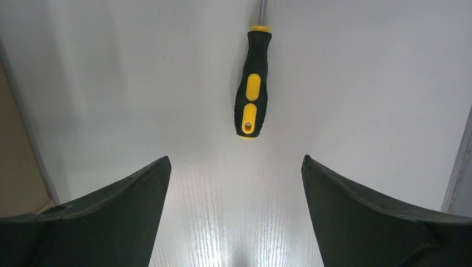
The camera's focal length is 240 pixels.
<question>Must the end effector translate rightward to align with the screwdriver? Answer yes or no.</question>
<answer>Yes</answer>
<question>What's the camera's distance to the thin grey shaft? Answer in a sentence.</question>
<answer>It's roughly 8.6 inches from the lens.</answer>
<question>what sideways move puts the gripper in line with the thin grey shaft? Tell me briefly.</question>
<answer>Close to 1.0 inches right.</answer>
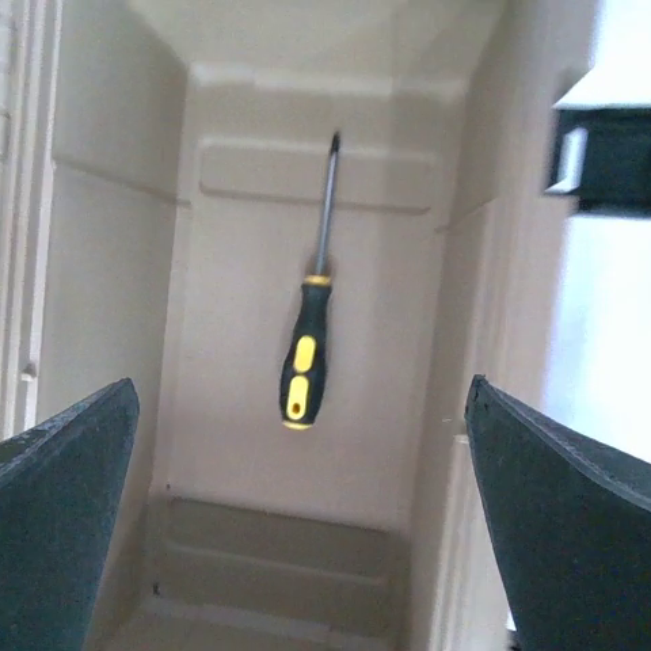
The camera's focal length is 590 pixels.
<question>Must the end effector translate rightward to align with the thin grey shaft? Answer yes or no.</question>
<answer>Yes</answer>
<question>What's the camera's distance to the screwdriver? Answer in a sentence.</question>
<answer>It's roughly 15.5 inches from the lens.</answer>
